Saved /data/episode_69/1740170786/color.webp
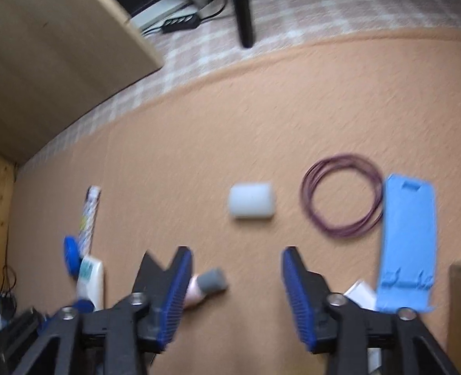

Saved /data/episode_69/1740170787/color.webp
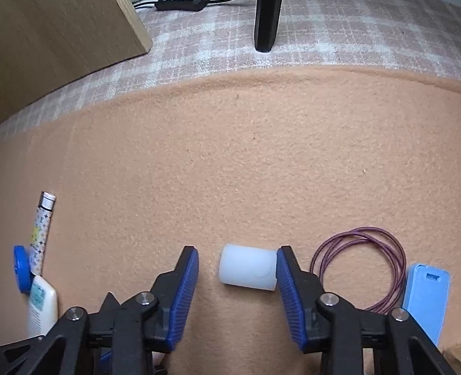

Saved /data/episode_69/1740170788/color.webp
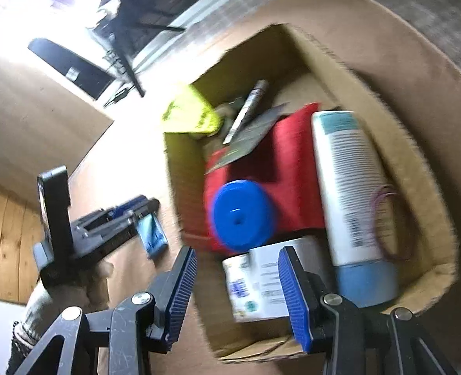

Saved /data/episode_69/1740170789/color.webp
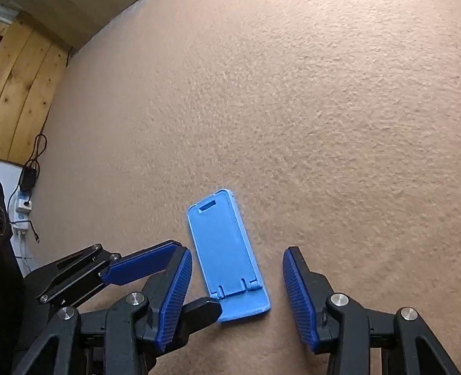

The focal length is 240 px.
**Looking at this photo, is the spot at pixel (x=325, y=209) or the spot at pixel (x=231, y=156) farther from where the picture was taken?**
the spot at pixel (x=231, y=156)

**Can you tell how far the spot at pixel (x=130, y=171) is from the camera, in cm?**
22.2 cm

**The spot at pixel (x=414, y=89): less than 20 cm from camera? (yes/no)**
yes

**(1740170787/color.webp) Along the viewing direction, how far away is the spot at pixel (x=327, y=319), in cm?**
6.6 cm

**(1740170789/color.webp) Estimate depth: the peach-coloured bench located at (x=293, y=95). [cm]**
14.2 cm

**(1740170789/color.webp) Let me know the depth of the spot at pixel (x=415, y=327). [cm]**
5.2 cm

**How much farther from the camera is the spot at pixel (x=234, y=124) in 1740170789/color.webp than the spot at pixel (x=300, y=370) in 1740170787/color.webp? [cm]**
5.8 cm

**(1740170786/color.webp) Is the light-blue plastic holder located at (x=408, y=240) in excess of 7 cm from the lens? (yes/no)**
yes

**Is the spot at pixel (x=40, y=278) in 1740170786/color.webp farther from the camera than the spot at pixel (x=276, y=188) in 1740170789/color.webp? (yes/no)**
yes

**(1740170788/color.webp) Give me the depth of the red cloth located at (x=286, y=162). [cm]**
17.1 cm

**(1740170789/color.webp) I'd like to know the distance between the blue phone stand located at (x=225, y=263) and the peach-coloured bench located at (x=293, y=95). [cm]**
11.2 cm

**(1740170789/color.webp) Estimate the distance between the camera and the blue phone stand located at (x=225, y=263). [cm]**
13.7 cm

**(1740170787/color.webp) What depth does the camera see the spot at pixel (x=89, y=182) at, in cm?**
17.5 cm

